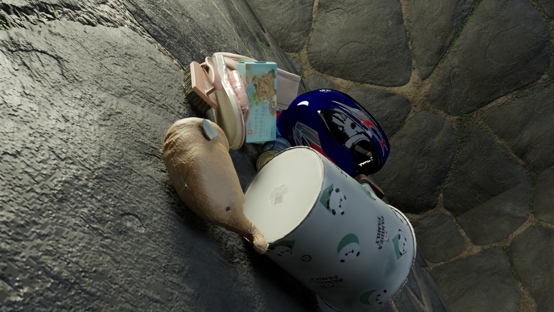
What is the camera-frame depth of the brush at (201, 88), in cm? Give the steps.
Edge pixels: (206, 57), (205, 111)
Physical size across the view ~ 11.2 cm
Apparent size = sqrt((206 - 205)**2 + (111 - 57)**2) = 54 px
Focal length ~ 400 px
Distance from the camera = focal length * physical size / apparent size = 400 * 11.2 / 54 = 83.0 cm
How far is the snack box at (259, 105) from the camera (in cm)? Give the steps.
Edge pixels: (257, 61), (257, 143)
Physical size across the view ~ 17.9 cm
Apparent size = 143 - 61 = 82 px
Distance from the camera = focal length * physical size / apparent size = 400 * 17.9 / 82 = 87.3 cm
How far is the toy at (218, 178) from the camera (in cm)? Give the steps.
Edge pixels: (206, 118), (257, 251)
Physical size across the view ~ 20.6 cm
Apparent size = sqrt((257 - 206)**2 + (251 - 118)**2) = 142 px
Distance from the camera = focal length * physical size / apparent size = 400 * 20.6 / 142 = 58.0 cm
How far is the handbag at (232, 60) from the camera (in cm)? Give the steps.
Edge pixels: (219, 52), (286, 109)
Physical size across the view ~ 22.2 cm
Apparent size = sqrt((286 - 219)**2 + (109 - 52)**2) = 88 px
Distance from the camera = focal length * physical size / apparent size = 400 * 22.2 / 88 = 100.9 cm
